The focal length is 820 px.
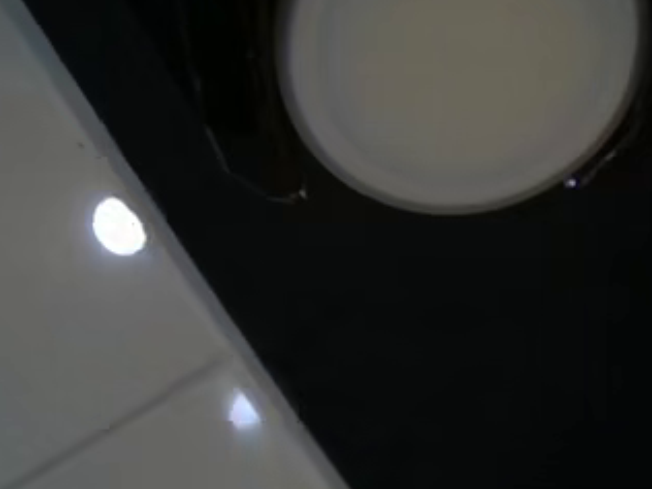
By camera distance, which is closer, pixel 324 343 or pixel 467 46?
pixel 467 46

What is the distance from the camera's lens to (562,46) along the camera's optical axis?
0.07 meters

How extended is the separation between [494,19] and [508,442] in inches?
30.82

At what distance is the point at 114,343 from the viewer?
835 mm

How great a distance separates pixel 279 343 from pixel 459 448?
0.21 m

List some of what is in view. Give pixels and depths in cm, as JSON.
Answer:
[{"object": "white lid", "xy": [463, 40], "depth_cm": 7.3}]

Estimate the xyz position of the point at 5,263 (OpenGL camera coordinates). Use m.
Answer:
(-0.320, -0.019, -0.831)

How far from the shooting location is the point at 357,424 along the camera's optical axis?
0.82 m

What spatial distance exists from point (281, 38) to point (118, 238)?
2.491 ft

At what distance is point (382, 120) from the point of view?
0.08 m

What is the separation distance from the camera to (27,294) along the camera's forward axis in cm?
83.5

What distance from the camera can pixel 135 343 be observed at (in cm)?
83.2

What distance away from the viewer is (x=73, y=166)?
31.31 inches

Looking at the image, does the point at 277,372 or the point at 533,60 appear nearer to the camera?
the point at 533,60

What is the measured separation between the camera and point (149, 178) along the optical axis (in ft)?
2.58

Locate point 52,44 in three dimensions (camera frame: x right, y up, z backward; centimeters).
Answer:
(-25.0, 18.3, -76.6)

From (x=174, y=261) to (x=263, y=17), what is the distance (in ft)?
2.45
